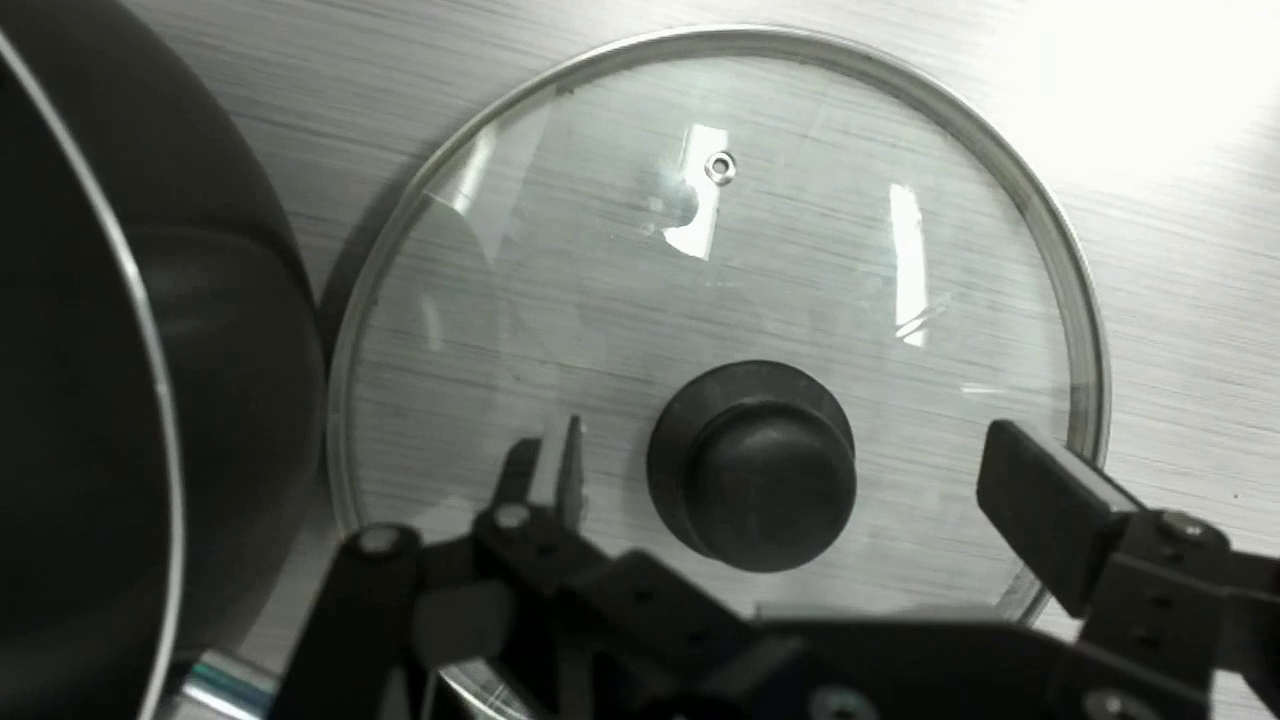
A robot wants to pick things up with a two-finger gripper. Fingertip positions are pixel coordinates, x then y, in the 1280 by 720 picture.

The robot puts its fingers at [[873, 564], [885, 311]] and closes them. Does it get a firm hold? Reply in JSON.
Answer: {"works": false, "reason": "misses"}

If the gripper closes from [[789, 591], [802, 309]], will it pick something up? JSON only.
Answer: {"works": true}

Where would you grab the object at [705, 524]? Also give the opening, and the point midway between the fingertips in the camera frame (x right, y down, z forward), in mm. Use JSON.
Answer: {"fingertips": [[599, 435], [879, 463]], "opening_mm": 87, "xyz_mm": [30, 26, 222]}

